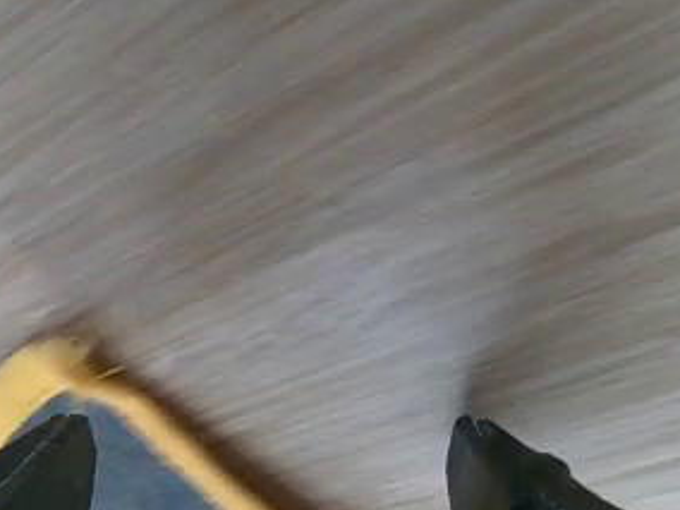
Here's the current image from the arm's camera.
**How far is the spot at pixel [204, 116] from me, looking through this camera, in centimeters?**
13.4 centimeters.

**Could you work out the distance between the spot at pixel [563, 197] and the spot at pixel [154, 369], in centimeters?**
7.7 centimeters.

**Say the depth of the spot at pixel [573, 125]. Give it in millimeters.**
122 millimeters.

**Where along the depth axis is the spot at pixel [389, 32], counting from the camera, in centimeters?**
12.2 centimeters.

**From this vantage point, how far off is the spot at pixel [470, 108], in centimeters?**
12.4 centimeters.

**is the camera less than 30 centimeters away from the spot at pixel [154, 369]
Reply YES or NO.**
YES.

